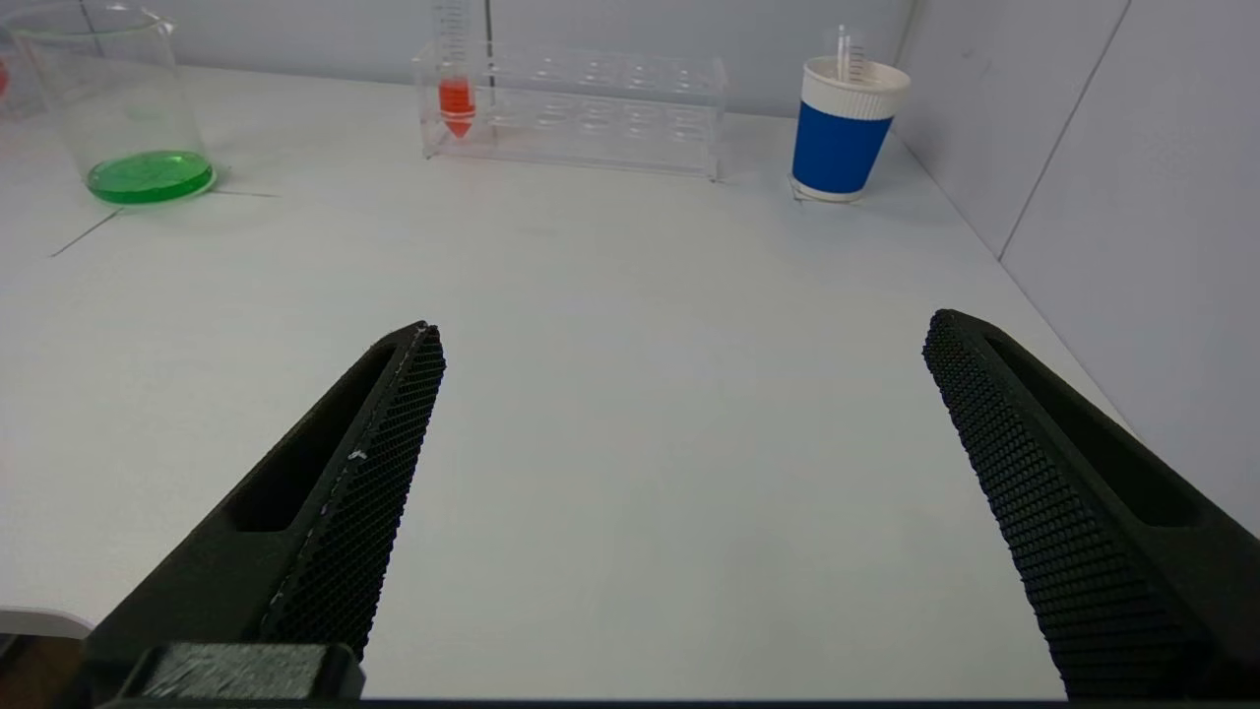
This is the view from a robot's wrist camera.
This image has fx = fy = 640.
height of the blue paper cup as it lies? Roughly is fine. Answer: It's 9 centimeters tall.
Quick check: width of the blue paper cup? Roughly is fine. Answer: I'd put it at 6 centimeters.
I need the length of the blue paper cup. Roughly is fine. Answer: It's 9 centimeters long.
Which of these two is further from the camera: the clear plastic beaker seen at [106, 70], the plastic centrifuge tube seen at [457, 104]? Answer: The plastic centrifuge tube is further away.
